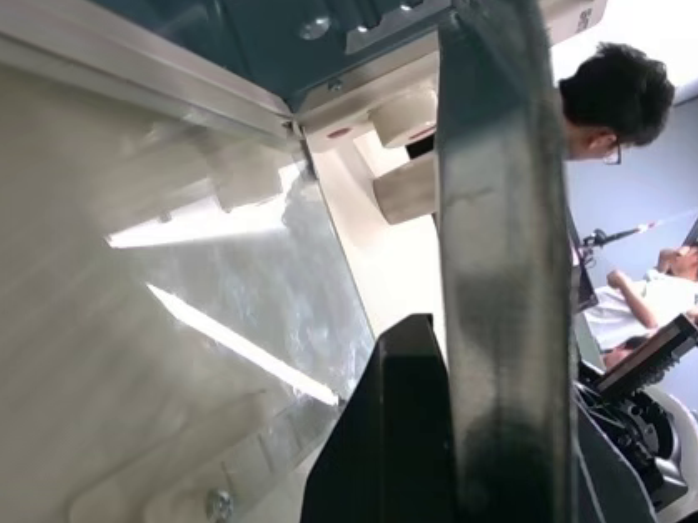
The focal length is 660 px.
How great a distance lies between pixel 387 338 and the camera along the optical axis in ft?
0.277

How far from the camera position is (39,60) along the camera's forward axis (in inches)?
7.48

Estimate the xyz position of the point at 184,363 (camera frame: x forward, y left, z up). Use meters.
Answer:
(0.212, 0.052, -0.033)

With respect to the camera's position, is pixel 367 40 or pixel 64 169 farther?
pixel 367 40

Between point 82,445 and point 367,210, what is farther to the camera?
point 367,210

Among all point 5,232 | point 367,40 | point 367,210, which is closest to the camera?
point 5,232

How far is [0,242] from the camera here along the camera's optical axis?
0.554 ft

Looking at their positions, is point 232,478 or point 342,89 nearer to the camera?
point 232,478

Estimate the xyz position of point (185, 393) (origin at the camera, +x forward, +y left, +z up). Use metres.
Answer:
(0.208, 0.051, -0.042)

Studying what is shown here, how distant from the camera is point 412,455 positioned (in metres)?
0.066

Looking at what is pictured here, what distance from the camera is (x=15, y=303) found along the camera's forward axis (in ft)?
0.549

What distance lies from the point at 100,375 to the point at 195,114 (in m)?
0.120

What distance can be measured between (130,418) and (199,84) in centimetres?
14.4

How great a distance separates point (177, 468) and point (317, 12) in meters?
0.241

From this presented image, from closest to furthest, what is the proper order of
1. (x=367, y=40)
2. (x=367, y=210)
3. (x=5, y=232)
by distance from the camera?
(x=5, y=232), (x=367, y=40), (x=367, y=210)

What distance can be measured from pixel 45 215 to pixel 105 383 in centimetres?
4.8

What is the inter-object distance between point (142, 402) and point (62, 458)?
0.030 meters

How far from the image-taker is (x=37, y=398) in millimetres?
164

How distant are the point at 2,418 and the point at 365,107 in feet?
0.816

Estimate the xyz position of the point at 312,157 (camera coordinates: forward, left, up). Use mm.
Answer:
(384, 21, 60)

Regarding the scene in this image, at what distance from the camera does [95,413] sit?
0.177m

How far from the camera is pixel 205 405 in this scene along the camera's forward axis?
215mm

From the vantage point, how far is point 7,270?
0.168 metres
